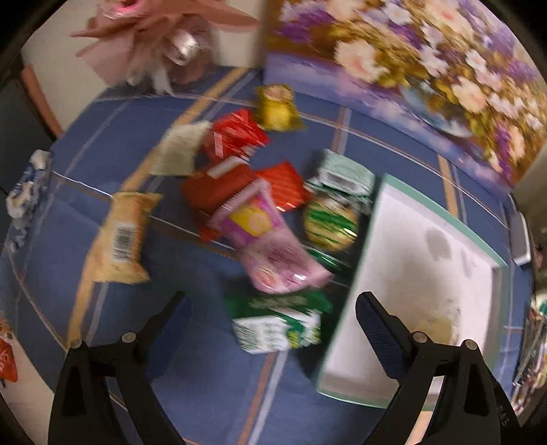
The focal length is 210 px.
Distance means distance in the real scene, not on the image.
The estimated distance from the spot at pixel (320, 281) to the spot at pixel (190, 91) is 39 cm.
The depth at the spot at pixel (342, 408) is 15 cm.
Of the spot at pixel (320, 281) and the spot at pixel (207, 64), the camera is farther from the spot at pixel (207, 64).
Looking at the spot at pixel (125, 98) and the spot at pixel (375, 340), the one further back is the spot at pixel (125, 98).
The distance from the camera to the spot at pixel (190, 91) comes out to 31 cm.
